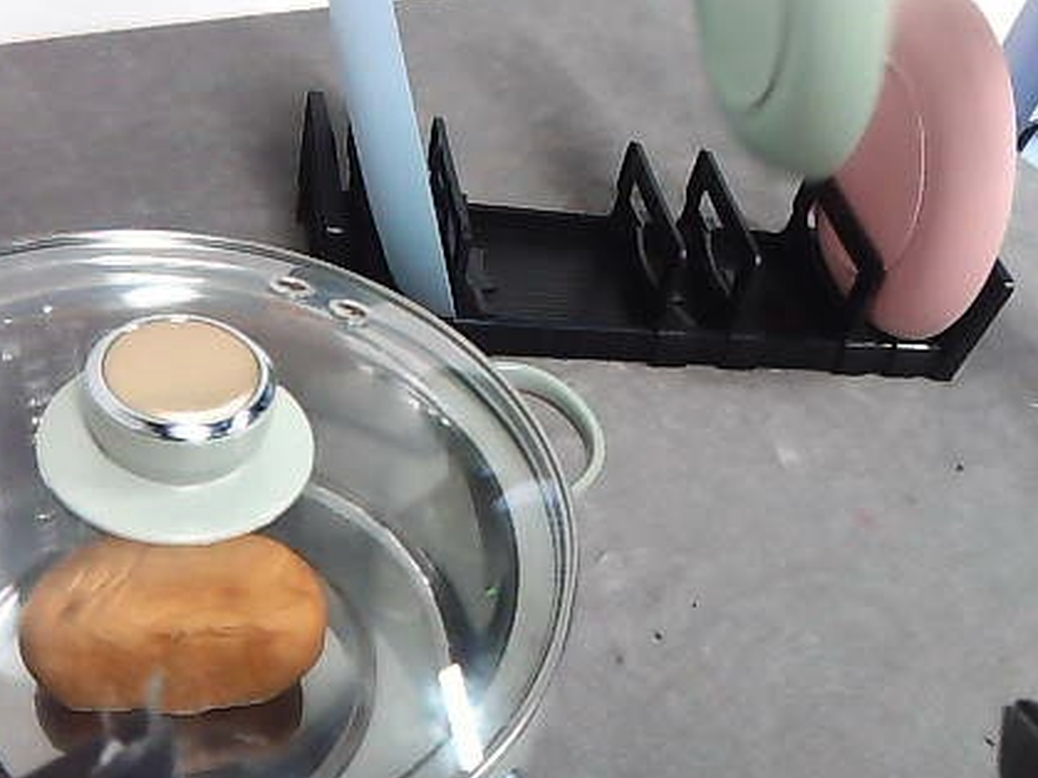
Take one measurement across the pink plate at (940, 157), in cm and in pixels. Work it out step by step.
True size ≈ 17.7 cm
Opposite edges: (878, 328), (983, 16)
Size in the image = √((983 − 878)² + (328 − 16)²) = 329 px
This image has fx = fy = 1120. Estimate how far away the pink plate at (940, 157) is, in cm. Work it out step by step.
Distance from the camera = focal length × true size / size in the image = 1120 × 17.7 / 329 = 60.3 cm
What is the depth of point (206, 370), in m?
0.297
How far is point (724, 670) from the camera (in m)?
0.521
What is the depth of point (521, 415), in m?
0.405
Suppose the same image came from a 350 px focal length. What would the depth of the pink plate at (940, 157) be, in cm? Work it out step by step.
Distance from the camera = focal length × true size / size in the image = 350 × 17.7 / 329 = 18.8 cm
